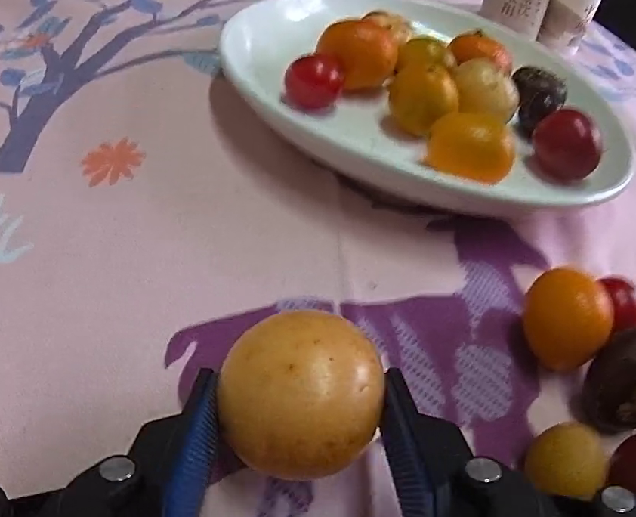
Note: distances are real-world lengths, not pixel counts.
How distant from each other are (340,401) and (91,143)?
19.0cm

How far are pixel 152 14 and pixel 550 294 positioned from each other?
35.7 cm

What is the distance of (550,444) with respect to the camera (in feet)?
0.398

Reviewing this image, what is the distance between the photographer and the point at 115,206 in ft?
0.615

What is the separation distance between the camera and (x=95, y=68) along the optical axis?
26.7 cm

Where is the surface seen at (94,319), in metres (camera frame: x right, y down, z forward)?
(-0.080, 0.022, 0.151)

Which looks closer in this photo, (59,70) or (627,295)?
(627,295)

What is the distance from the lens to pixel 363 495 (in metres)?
0.125

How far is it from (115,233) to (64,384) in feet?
0.225

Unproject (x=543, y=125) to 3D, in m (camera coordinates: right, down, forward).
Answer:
(0.120, -0.070, 0.219)

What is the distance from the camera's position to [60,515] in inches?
2.31

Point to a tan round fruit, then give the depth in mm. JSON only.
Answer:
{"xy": [302, 394], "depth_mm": 101}

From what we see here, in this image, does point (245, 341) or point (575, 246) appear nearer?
point (245, 341)

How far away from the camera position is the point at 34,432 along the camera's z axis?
0.120 meters

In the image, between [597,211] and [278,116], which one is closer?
[278,116]

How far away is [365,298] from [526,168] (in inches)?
5.21

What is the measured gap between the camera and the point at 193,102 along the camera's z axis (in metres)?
0.244

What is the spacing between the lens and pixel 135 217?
185mm
